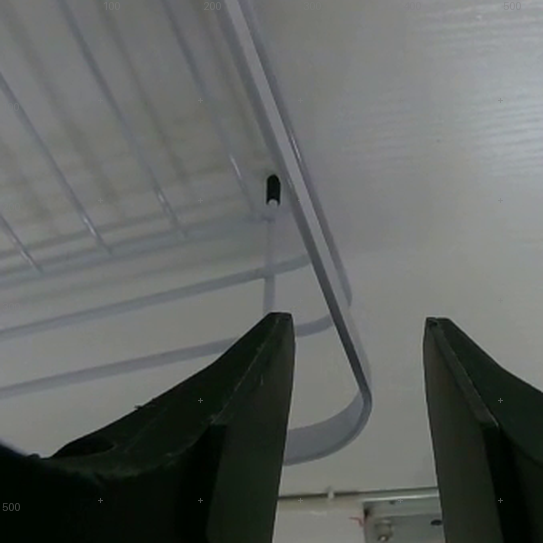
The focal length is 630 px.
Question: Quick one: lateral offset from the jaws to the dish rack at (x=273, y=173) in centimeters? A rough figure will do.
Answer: 3cm left

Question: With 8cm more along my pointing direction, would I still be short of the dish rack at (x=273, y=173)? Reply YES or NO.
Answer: YES

